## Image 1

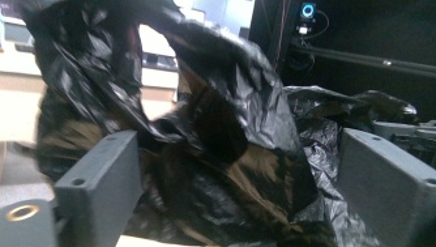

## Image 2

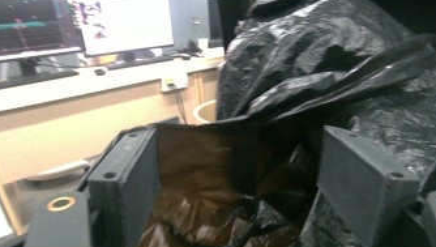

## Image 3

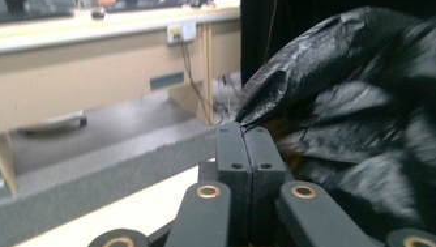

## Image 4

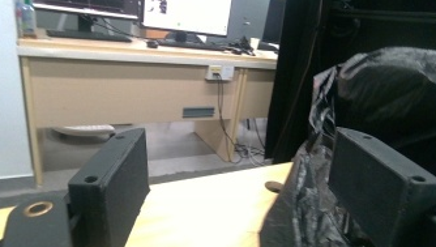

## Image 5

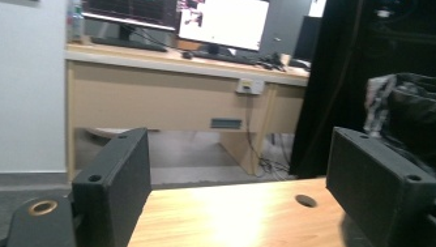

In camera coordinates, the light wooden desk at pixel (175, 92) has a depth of 1.60 meters.
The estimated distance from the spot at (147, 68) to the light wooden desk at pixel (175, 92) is 0.21 meters.
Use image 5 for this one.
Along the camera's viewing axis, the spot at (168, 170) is 1.85 meters out.
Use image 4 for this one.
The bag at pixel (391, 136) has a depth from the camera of 0.16 meters.
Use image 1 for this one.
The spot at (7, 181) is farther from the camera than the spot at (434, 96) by 0.43 meters.
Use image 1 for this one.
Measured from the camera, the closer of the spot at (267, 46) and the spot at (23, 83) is the spot at (23, 83).
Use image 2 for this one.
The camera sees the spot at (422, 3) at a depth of 1.09 meters.
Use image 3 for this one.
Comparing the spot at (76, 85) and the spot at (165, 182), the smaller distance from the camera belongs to the spot at (165, 182).
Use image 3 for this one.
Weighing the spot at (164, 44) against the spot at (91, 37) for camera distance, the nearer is the spot at (91, 37).
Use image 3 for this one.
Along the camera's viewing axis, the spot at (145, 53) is 1.49 meters out.
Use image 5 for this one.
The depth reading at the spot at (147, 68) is 1.49 meters.
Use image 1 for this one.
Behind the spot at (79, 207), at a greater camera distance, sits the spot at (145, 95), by 1.60 meters.
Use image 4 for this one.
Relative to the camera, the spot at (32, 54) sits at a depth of 1.24 meters.
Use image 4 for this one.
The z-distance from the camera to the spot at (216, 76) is 1.72 meters.
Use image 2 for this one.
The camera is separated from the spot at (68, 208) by 0.06 meters.
